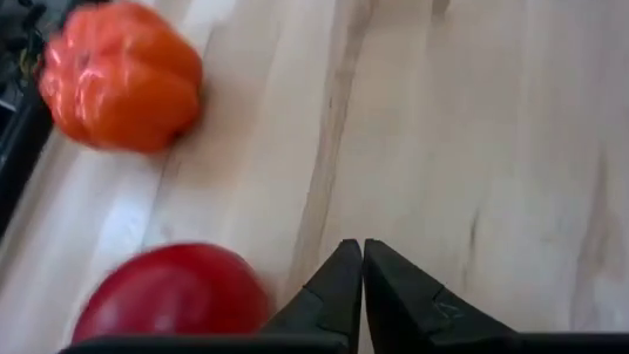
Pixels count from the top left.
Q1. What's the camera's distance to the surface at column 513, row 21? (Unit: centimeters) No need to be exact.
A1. 17 centimeters

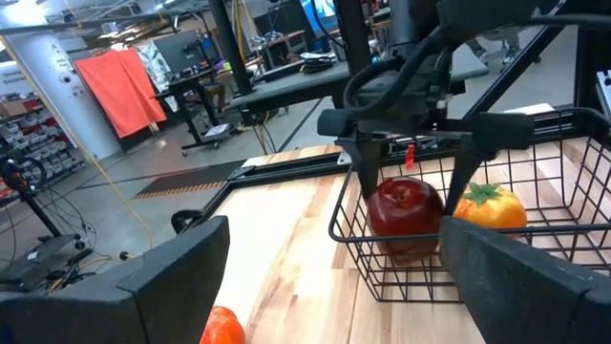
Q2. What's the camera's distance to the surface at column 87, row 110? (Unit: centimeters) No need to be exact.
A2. 534 centimeters

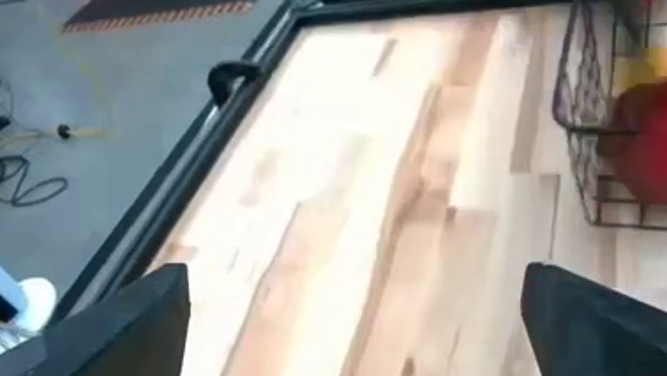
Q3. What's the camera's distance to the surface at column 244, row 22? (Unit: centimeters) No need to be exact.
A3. 293 centimeters

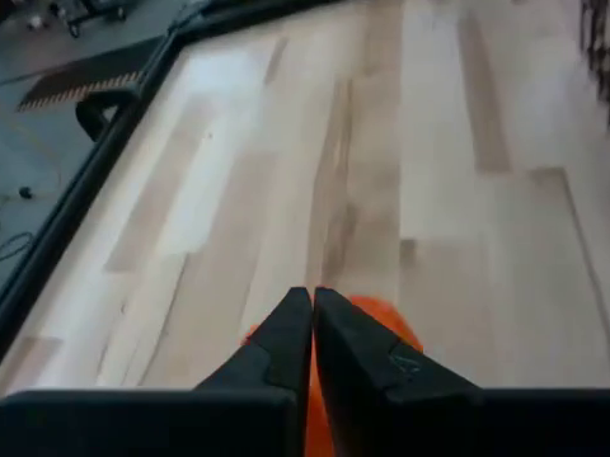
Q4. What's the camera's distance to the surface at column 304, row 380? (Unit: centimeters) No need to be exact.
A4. 6 centimeters

